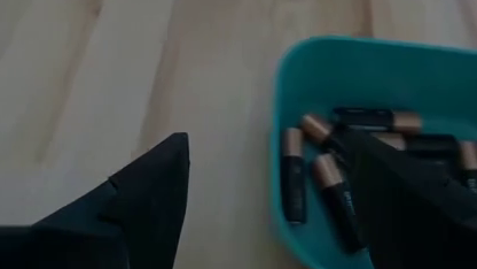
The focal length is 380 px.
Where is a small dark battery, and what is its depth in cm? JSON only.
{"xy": [292, 151], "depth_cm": 19.7}
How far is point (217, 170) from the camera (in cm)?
20.4
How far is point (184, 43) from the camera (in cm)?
24.2
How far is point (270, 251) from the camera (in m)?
0.187
